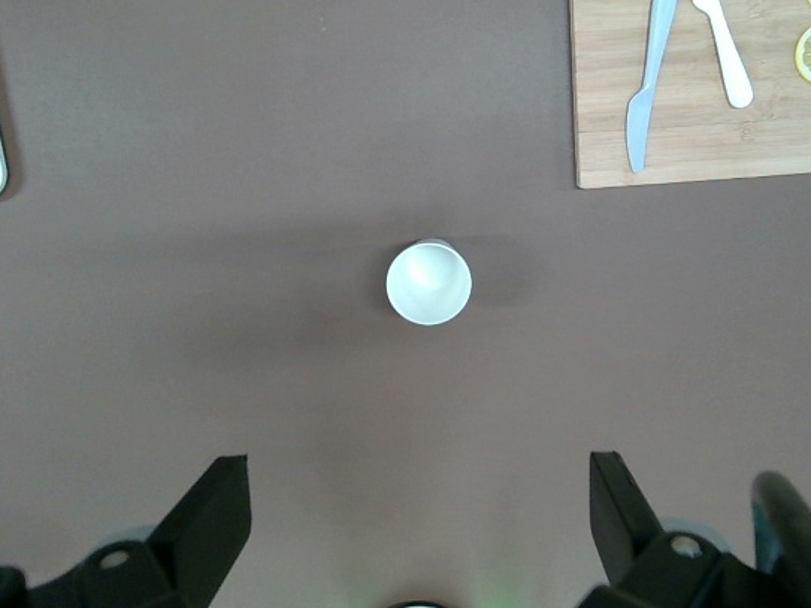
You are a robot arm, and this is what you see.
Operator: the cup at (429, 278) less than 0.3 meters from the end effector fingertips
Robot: no
